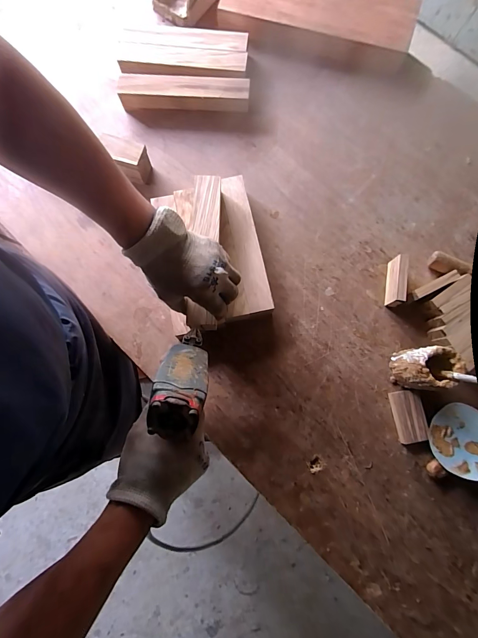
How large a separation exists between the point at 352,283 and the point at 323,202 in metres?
0.168

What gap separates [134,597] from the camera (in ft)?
3.683

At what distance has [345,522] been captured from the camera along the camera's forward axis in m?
0.494

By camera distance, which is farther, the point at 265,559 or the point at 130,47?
the point at 265,559

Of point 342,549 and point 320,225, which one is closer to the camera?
point 342,549

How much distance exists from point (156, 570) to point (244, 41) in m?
1.568

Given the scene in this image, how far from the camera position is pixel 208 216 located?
20.31 inches

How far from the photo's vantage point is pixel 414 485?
1.672ft

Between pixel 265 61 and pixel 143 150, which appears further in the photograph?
pixel 265 61

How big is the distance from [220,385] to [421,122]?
64.1cm

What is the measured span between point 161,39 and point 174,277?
54.4 cm

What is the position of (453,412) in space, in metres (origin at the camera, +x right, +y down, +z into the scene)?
(0.354, 0.155, 0.528)

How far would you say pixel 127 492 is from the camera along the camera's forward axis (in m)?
0.322

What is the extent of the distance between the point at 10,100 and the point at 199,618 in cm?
151.4

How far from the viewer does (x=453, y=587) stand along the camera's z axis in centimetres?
47.6

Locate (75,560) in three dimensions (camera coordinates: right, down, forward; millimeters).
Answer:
(-157, 231, 295)

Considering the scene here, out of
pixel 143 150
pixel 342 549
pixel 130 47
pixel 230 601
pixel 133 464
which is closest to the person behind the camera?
pixel 133 464

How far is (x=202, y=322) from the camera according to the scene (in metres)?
0.464

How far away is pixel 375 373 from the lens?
21.54 inches

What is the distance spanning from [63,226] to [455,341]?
70.9 cm

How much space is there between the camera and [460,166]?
0.617 metres

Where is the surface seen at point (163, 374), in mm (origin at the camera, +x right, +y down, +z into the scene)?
(-80, 59, 332)

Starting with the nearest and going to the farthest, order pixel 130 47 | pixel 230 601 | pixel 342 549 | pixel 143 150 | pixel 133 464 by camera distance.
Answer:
pixel 133 464
pixel 342 549
pixel 143 150
pixel 130 47
pixel 230 601
